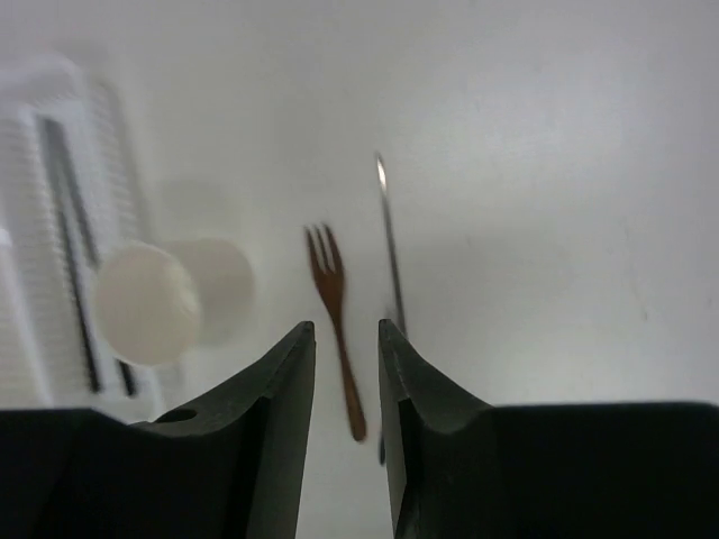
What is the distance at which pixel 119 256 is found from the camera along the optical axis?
25.9cm

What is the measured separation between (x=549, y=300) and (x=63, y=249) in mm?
370

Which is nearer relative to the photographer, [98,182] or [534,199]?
[534,199]

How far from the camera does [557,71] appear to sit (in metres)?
0.264

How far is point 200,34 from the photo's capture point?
0.993 ft

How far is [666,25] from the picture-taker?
0.817 ft

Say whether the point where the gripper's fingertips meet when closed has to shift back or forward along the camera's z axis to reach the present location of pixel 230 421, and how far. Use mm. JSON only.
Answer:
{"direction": "back", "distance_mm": 81}

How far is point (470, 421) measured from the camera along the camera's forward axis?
3.7 centimetres

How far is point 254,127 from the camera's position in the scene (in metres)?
0.307

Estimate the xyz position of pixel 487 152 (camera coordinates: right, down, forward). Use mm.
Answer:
(79, -76, 280)

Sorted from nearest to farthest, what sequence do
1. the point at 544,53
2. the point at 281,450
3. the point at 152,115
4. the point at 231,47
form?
1. the point at 281,450
2. the point at 544,53
3. the point at 231,47
4. the point at 152,115

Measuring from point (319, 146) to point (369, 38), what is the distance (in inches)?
2.94

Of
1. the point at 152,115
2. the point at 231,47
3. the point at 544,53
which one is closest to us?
the point at 544,53

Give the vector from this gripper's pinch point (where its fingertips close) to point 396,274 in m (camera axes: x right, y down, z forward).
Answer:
(0.029, -0.018, 0.157)

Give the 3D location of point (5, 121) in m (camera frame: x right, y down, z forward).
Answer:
(-0.272, -0.115, 0.335)

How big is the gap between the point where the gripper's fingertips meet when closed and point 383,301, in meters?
0.164

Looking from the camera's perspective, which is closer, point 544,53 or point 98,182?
point 544,53

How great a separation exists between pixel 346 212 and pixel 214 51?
144mm

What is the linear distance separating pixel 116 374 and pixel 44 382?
1.93 inches

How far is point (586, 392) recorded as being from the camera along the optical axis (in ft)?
0.967

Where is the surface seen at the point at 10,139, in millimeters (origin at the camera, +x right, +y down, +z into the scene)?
(-269, -102, 337)

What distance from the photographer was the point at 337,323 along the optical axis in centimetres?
32.0

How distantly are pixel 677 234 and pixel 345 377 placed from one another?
235 mm

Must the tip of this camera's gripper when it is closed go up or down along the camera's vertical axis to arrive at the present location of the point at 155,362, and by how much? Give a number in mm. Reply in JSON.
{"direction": "down", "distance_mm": 35}

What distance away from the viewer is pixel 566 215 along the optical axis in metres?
0.278

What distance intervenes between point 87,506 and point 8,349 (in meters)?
0.454
